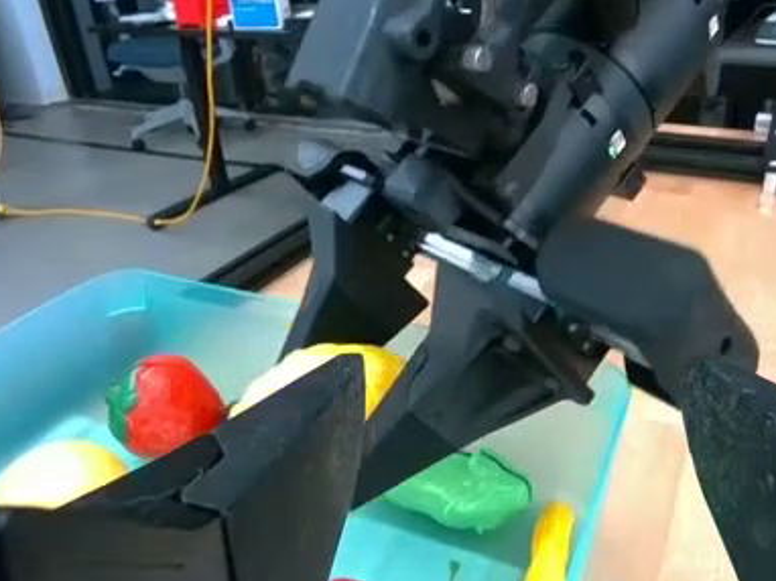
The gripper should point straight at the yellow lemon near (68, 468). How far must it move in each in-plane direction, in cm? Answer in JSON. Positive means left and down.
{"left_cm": 15.3, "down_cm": 8.9}
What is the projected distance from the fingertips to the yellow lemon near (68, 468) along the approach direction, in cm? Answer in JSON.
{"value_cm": 9.7}
